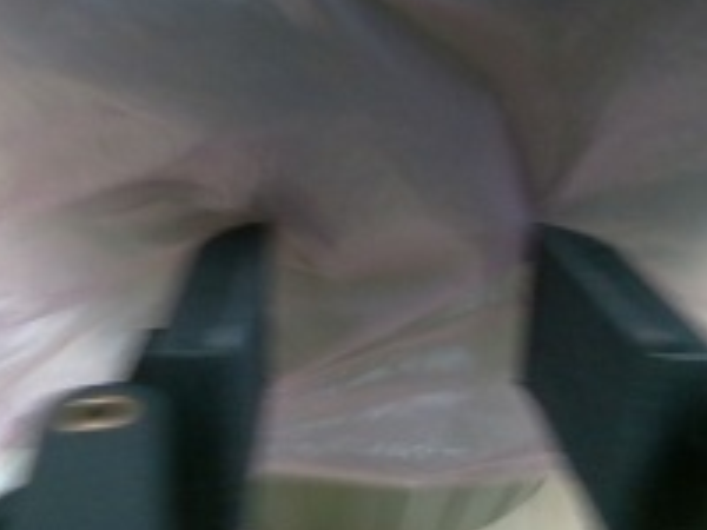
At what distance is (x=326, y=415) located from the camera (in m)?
0.125

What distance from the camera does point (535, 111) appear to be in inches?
3.29

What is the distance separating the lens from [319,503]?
0.686ft

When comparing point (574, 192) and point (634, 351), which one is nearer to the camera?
point (634, 351)

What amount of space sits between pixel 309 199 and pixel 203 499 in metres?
0.035

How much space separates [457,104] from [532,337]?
33 mm

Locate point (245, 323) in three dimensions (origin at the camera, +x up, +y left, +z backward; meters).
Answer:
(-0.006, 0.011, -0.075)

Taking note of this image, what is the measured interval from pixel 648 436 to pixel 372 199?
38 mm

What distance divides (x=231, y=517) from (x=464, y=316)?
0.043 m

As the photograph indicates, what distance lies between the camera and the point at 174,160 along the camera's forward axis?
0.285 feet

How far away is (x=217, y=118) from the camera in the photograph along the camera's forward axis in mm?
82

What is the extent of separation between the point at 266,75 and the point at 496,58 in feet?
0.076

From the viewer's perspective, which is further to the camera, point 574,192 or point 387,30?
point 574,192

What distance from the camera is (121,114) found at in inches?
3.24

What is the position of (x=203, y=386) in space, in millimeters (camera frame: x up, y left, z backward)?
(-11, 14, -71)

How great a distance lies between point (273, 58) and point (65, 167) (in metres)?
0.031

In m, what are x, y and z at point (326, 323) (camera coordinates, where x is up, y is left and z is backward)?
(-0.008, 0.004, -0.104)

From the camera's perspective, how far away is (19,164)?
0.090 m

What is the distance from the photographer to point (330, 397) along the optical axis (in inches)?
4.73

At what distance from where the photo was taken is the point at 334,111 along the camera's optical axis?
0.080m
